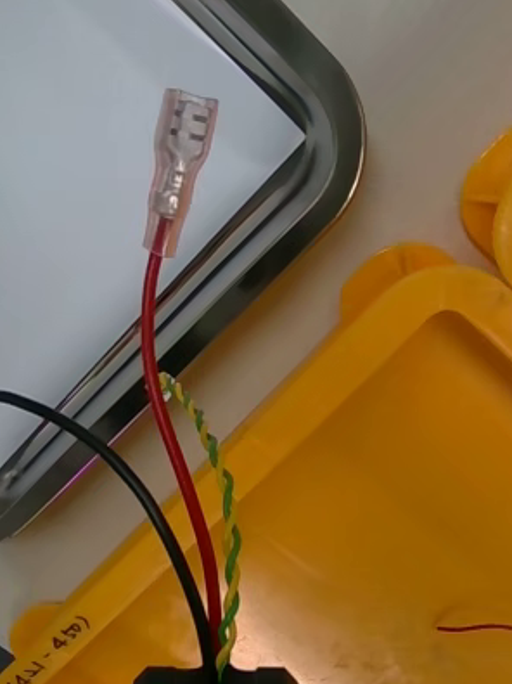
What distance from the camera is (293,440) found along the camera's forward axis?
231 mm

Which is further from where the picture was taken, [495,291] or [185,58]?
[185,58]

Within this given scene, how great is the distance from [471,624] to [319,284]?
19.0 cm

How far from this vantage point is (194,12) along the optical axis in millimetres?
242

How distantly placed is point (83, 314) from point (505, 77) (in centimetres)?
18.6

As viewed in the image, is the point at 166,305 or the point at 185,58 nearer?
the point at 185,58

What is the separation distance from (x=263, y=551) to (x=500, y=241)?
18.8 cm

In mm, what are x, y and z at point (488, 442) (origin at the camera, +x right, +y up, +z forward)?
(101, -44, 303)

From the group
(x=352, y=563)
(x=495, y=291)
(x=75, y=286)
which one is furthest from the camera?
(x=352, y=563)

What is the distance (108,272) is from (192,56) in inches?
3.51

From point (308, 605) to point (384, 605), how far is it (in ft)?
0.121

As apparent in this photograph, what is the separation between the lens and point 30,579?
0.336 meters

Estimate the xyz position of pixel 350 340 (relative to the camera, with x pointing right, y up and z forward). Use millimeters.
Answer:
(30, 0, 219)

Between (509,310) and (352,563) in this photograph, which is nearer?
(509,310)

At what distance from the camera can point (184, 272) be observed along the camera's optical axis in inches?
10.85

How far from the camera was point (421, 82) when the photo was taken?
255mm

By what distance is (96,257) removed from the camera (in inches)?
10.83

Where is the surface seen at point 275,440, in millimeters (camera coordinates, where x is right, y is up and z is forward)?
(7, -33, 232)

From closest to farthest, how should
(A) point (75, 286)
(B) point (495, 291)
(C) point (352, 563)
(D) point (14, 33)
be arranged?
1. (B) point (495, 291)
2. (D) point (14, 33)
3. (A) point (75, 286)
4. (C) point (352, 563)

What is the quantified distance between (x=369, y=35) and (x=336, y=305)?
102 mm

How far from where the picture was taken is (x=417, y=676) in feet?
1.149

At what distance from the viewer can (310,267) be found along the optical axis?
0.917 feet

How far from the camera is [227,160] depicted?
0.262 metres
